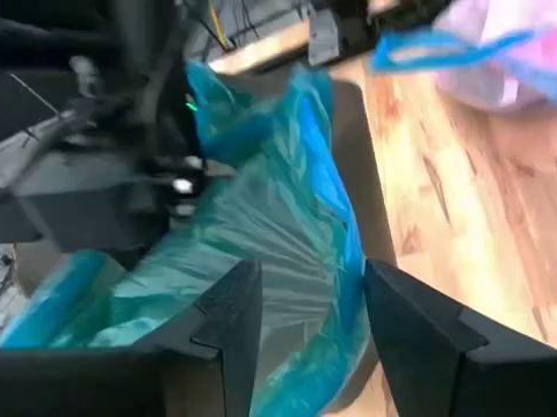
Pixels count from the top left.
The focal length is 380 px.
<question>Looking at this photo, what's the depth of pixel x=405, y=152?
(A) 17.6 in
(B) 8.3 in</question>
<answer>A</answer>
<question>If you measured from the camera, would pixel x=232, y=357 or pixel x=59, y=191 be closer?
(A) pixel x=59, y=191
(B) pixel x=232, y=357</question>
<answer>B</answer>
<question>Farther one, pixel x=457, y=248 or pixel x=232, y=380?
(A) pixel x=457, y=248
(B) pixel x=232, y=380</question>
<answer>A</answer>
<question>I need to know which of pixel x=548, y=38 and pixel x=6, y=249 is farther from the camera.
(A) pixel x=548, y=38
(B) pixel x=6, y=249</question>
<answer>B</answer>
